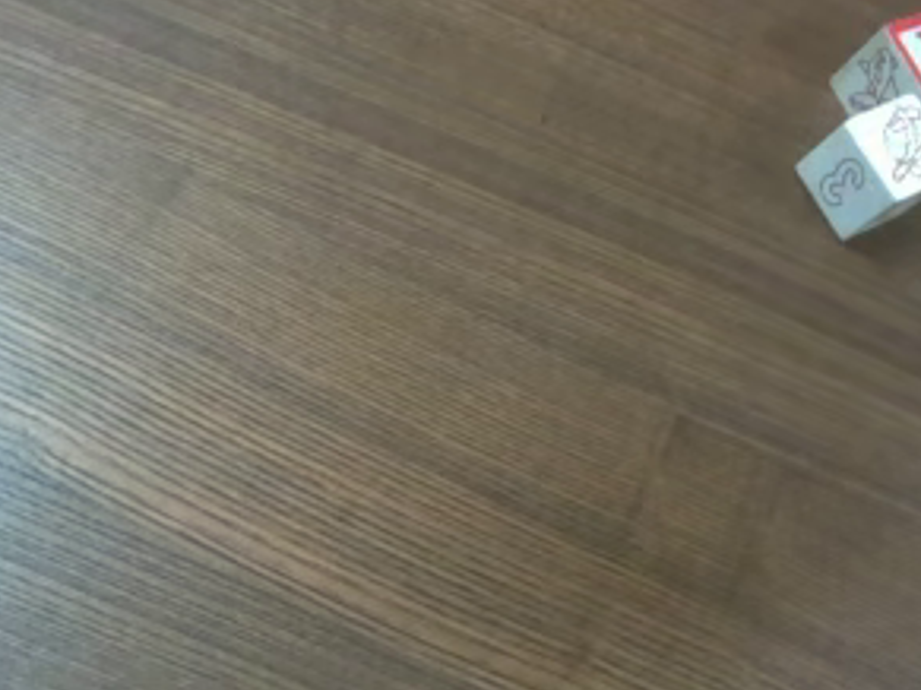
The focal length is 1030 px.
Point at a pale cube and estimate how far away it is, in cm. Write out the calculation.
Position in the image: (884, 159)
Edge pixels: (848, 119), (907, 209)
Size in pixels = sqrt((907 - 848)^2 + (209 - 119)^2) = 108 px
Actual size ≈ 3.3 cm
Depth = focal length * actual size / size in pixels = 1030 * 3.3 / 108 = 31.5 cm
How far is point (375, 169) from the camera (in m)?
0.316
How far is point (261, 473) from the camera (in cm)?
28.3
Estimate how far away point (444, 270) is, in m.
0.310
